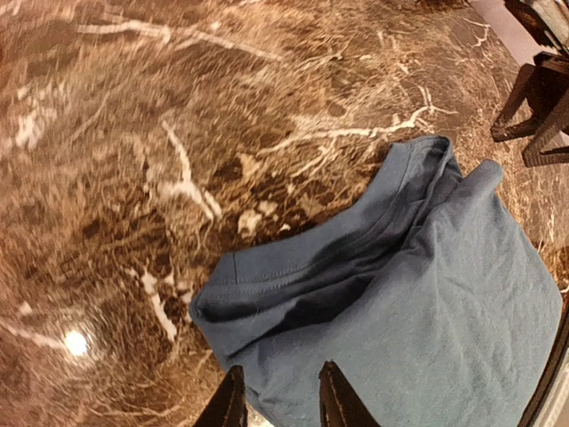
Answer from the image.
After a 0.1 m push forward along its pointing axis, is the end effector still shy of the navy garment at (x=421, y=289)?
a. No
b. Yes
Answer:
a.
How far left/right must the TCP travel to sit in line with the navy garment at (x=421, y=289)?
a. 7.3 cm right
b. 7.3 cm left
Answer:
a.
